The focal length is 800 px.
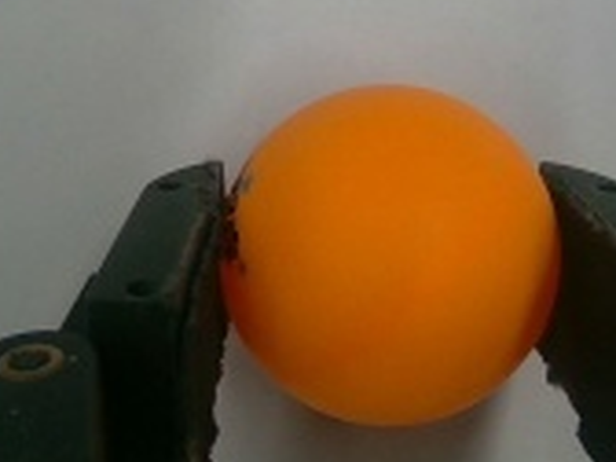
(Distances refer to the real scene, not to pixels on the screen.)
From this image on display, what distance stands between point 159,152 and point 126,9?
2.3cm

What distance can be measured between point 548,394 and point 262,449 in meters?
0.043

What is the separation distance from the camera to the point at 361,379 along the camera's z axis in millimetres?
73

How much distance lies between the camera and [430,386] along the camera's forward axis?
7.4 centimetres

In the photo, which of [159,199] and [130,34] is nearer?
[159,199]

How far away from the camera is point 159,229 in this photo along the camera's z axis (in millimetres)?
81

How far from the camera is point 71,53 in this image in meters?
0.120

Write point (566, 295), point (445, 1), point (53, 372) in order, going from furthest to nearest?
point (445, 1), point (566, 295), point (53, 372)

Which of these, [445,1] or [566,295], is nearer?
[566,295]

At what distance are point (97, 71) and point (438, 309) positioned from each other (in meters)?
0.072

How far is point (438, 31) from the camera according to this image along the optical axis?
11.9 cm

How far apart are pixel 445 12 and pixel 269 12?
0.027 meters

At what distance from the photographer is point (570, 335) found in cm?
8.6

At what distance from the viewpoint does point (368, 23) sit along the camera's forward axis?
119mm

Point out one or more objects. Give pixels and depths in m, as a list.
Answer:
- orange ball [390, 254]: 0.071 m

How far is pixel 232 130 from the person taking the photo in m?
0.120

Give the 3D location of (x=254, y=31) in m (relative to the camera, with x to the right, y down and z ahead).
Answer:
(-0.008, -0.030, 0.120)

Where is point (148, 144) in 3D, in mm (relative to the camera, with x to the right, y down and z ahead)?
(-24, -13, 120)
